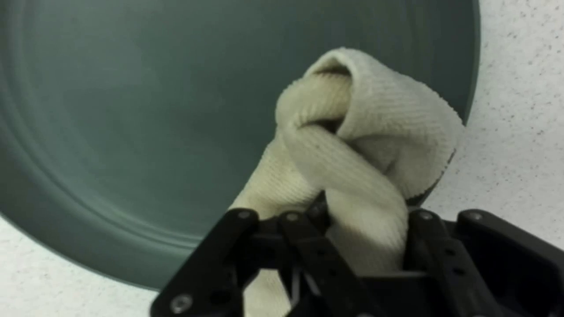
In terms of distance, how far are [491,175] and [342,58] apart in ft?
0.512

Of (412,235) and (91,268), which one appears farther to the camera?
(91,268)

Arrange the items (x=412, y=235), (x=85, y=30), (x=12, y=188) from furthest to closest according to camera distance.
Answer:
(x=12, y=188) > (x=85, y=30) > (x=412, y=235)

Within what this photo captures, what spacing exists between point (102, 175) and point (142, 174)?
0.078 feet

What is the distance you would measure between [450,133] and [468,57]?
0.063 meters

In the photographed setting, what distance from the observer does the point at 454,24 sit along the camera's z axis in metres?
0.163

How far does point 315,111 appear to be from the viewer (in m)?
0.125

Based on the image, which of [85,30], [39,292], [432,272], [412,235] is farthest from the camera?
[39,292]

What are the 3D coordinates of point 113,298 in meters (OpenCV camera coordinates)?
(-0.138, 0.113, 0.263)

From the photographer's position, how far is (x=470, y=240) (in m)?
0.123

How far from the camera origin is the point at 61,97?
0.563ft

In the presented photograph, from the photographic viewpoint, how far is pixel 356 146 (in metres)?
0.134

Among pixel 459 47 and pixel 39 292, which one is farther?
pixel 39 292

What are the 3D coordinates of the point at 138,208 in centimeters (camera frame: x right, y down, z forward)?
(-9.6, 3.2, 21.4)

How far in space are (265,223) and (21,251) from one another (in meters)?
0.213

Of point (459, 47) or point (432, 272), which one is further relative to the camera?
point (459, 47)

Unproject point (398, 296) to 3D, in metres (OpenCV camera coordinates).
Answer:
(0.031, 0.037, 0.088)

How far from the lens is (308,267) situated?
3.47 inches

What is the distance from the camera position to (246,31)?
16.0 centimetres

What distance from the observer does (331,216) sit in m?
0.136

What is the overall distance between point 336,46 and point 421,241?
10.7cm

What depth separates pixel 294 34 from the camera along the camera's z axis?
164mm
